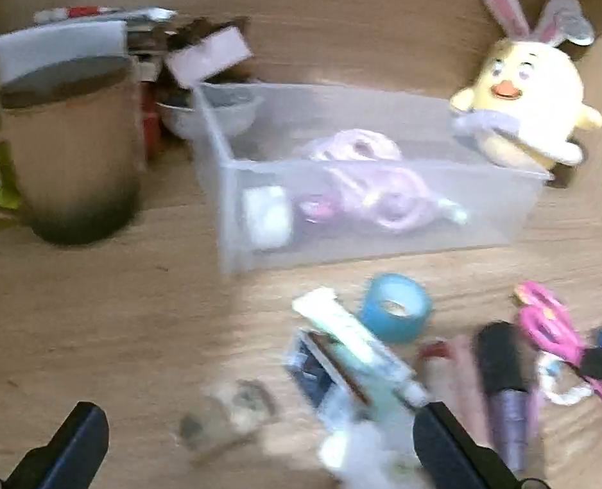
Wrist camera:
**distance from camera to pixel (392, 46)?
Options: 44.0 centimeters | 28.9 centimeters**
44.0 centimeters

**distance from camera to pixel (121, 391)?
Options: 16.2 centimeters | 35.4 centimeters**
16.2 centimeters

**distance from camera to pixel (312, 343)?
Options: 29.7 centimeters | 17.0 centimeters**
17.0 centimeters

